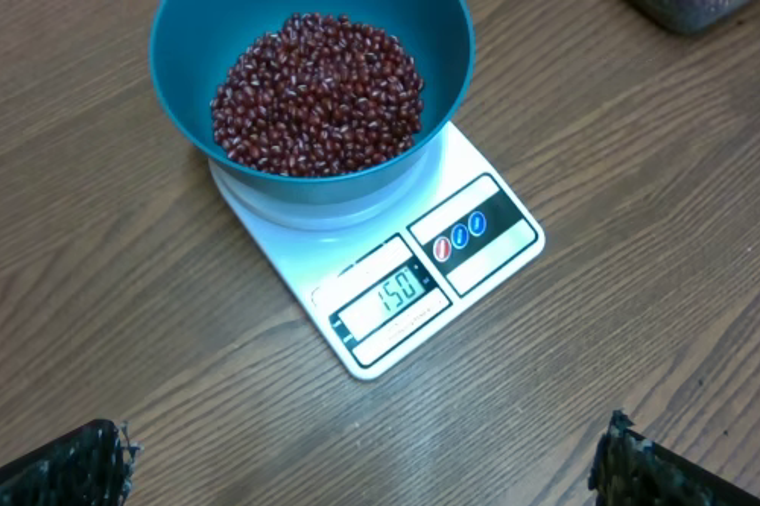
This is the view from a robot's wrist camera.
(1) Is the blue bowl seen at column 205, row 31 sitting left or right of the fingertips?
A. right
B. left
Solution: B. left
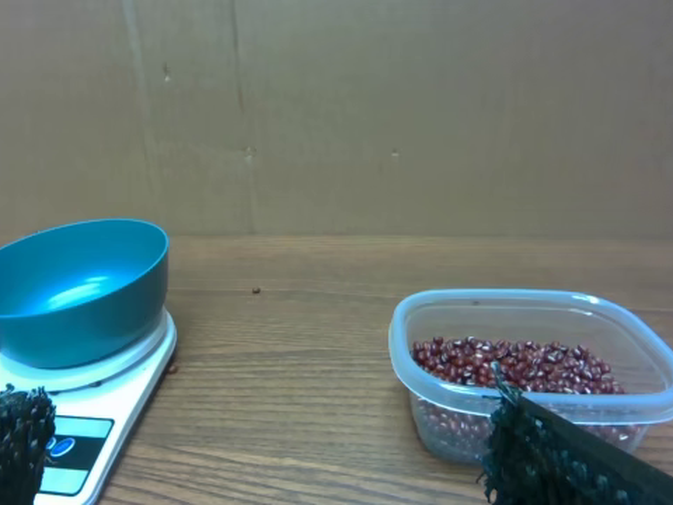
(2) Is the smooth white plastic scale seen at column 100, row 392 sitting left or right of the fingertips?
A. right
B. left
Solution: B. left
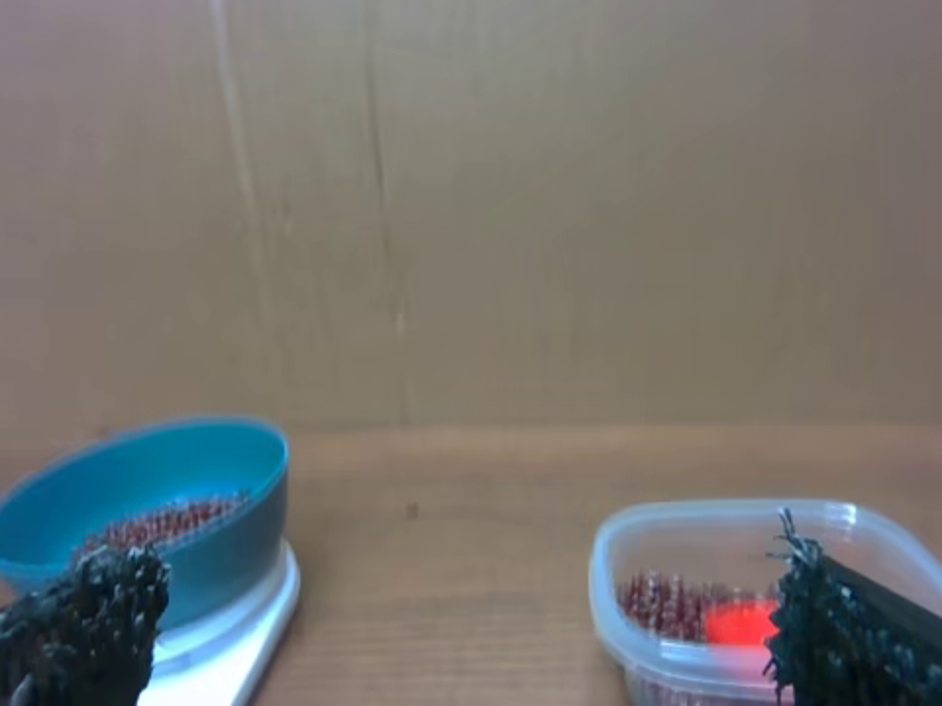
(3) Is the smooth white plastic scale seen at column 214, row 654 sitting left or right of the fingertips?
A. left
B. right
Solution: A. left
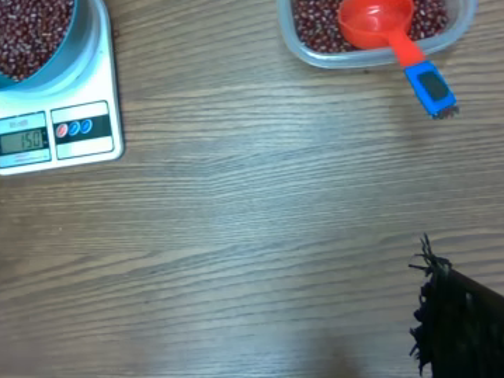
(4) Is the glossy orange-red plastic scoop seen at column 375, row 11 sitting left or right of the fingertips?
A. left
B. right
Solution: B. right
